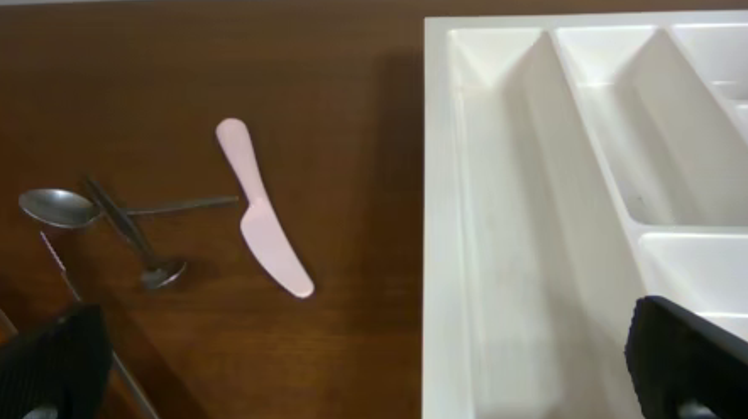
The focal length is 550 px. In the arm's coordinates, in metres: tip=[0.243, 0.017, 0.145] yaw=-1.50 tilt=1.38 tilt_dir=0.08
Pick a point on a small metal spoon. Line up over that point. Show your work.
Small metal spoon: at (56, 206)
Spot straight below the gripper: below the image
Error right in the image: about -0.210 m
Error up in the image: about 0.193 m
Image right, in the arm's axes = (cos(yaw), sin(yaw)) = (cos(-1.50), sin(-1.50)) = (0.071, -0.997)
Image up, in the arm's axes = (-sin(yaw), cos(yaw)) = (0.997, 0.071)
Move = error right * image right + error up * image up = -0.210 * (0.071, -0.997) + 0.193 * (0.997, 0.071) = (0.178, 0.223) m
New position = tip + move = (0.243, 0.017) + (0.178, 0.223) = (0.421, 0.240) m
Length of the move = sqrt(0.178^2 + 0.223^2) = 0.285 m
Lined up before the move (within 0.02 m)? 0.285 >= 0.02, so no
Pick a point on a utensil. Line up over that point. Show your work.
Utensil: at (161, 271)
Spot straight below the gripper: below the image
Error right in the image: about -0.126 m
Error up in the image: about 0.141 m
Image right, in the arm's axes = (cos(yaw), sin(yaw)) = (cos(-1.50), sin(-1.50)) = (0.071, -0.997)
Image up, in the arm's axes = (-sin(yaw), cos(yaw)) = (0.997, 0.071)
Move = error right * image right + error up * image up = -0.126 * (0.071, -0.997) + 0.141 * (0.997, 0.071) = (0.132, 0.136) m
New position = tip + move = (0.243, 0.017) + (0.132, 0.136) = (0.375, 0.153) m
Length of the move = sqrt(0.132^2 + 0.136^2) = 0.190 m
Lined up before the move (within 0.02 m)? 0.190 >= 0.02, so no
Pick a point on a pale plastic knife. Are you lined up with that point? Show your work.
Pale plastic knife: at (259, 225)
Spot straight below the gripper: below the image
Error right in the image: about -0.076 m
Error up in the image: about 0.174 m
Image right, in the arm's axes = (cos(yaw), sin(yaw)) = (cos(-1.50), sin(-1.50)) = (0.071, -0.997)
Image up, in the arm's axes = (-sin(yaw), cos(yaw)) = (0.997, 0.071)
Move = error right * image right + error up * image up = -0.076 * (0.071, -0.997) + 0.174 * (0.997, 0.071) = (0.168, 0.088) m
New position = tip + move = (0.243, 0.017) + (0.168, 0.088) = (0.411, 0.105) m
Length of the move = sqrt(0.168^2 + 0.088^2) = 0.190 m
Lined up (within 0.02 m)? 0.190 >= 0.02, so no
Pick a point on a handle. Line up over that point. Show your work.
Handle: at (232, 134)
Spot straight below the gripper: below the image
Error right in the image: about -0.111 m
Error up in the image: about 0.266 m
Image right, in the arm's axes = (cos(yaw), sin(yaw)) = (cos(-1.50), sin(-1.50)) = (0.071, -0.997)
Image up, in the arm's axes = (-sin(yaw), cos(yaw)) = (0.997, 0.071)
Move = error right * image right + error up * image up = -0.111 * (0.071, -0.997) + 0.266 * (0.997, 0.071) = (0.257, 0.130) m
New position = tip + move = (0.243, 0.017) + (0.257, 0.130) = (0.500, 0.147) m
Length of the move = sqrt(0.257^2 + 0.130^2) = 0.288 m
Lined up before the move (within 0.02 m)? 0.288 >= 0.02, so no
